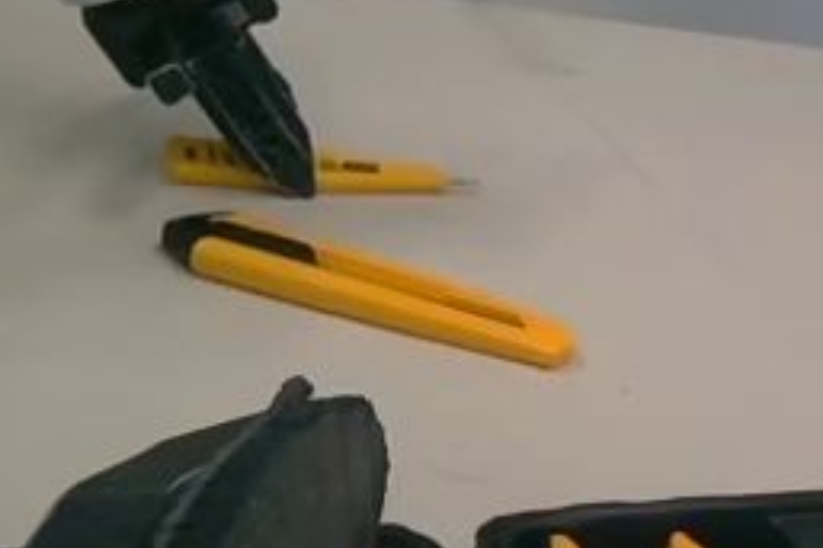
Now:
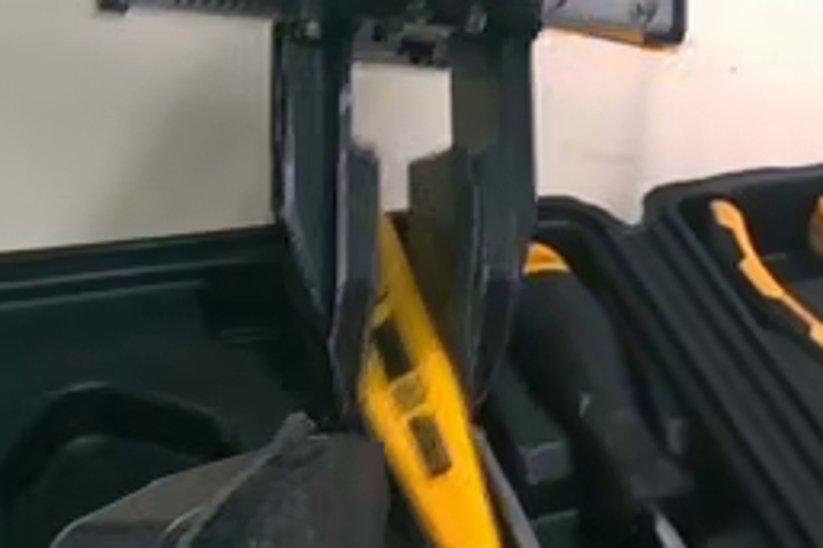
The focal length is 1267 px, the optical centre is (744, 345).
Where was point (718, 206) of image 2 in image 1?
[558, 541]
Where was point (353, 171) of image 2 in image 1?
hidden
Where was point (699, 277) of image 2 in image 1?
out of view
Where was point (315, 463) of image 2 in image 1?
on the gripper
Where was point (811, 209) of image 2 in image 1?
[661, 546]
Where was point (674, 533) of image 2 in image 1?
out of view
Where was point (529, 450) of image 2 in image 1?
out of view
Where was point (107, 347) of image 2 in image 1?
out of view
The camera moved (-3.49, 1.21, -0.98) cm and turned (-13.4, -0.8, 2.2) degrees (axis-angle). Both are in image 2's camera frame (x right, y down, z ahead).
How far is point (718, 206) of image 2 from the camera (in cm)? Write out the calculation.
Match in image 1: (558, 541)
Lens distortion: small
With the camera's turn undone = (558, 541) rotated by (13.4, 0.8, -2.2) degrees = (580, 249)
Shift in x = 580 − 718 = -138 px
Pixels from centre = 580 − 744 = -164 px
Depth = (focal length × move right − pixels from centre × move ahead) ÷ shift = (1267 × (-3.49) − (-164) × (-0.98)) ÷ (-138) = (-4421.83 − 160.72) ÷ (-138) = -4582.55 ÷ (-138) = 33.2 cm
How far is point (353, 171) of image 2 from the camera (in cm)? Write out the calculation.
Match in image 1: hidden, so can't triangulate
Depth by eye ≈ 23.5 cm
